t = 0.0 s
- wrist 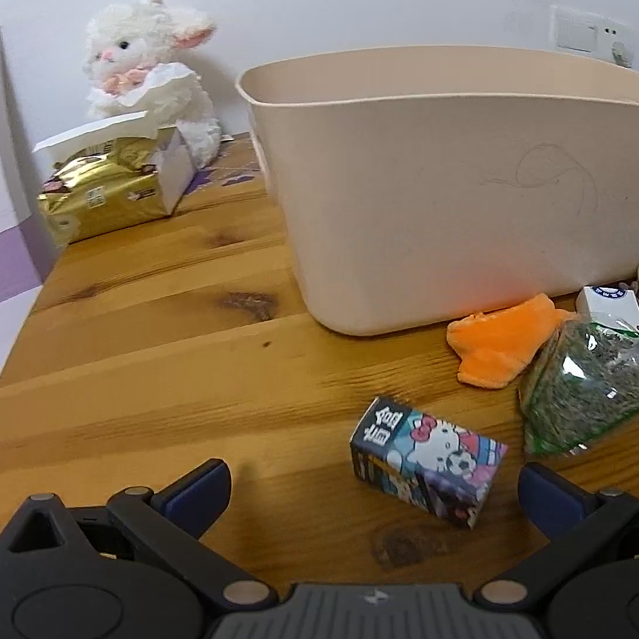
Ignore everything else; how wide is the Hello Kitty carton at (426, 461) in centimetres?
3.2 centimeters
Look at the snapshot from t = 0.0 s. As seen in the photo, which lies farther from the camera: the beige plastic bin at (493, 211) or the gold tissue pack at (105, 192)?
The gold tissue pack
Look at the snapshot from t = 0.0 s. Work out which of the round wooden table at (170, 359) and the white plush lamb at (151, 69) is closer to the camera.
The round wooden table
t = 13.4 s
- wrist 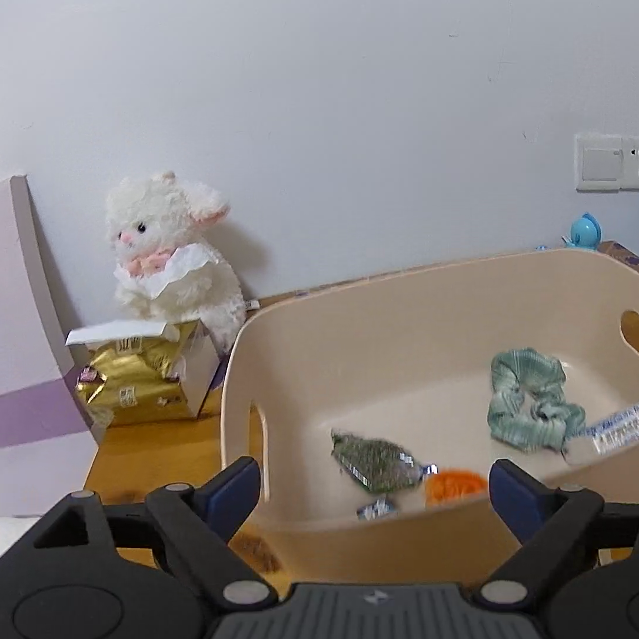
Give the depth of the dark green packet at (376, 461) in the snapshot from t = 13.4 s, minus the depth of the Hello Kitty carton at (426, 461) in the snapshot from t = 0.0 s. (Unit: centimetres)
15.4 centimeters
